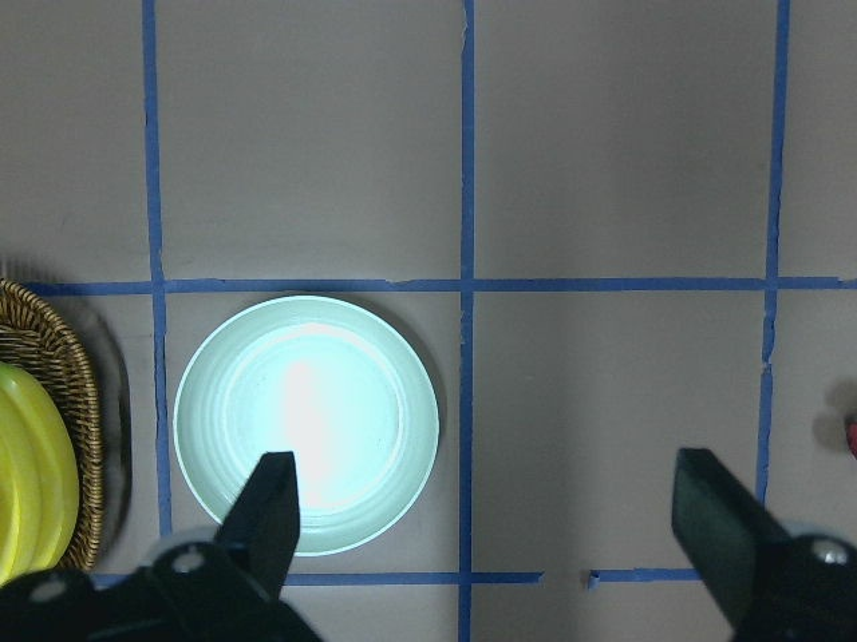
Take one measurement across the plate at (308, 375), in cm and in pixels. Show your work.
Real size ~ 19.9 cm
Edges: (186, 370), (429, 473)
Size in the image = sqrt((429 - 186)**2 + (473 - 370)**2) = 264 px
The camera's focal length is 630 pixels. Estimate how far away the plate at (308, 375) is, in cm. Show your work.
Depth = focal length * real size / size in the image = 630 * 19.9 / 264 = 47.5 cm
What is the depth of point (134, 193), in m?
0.476
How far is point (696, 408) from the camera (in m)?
0.499
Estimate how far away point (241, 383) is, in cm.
48.0
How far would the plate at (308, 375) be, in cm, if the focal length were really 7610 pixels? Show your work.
Depth = focal length * real size / size in the image = 7610 * 19.9 / 264 = 573.6 cm
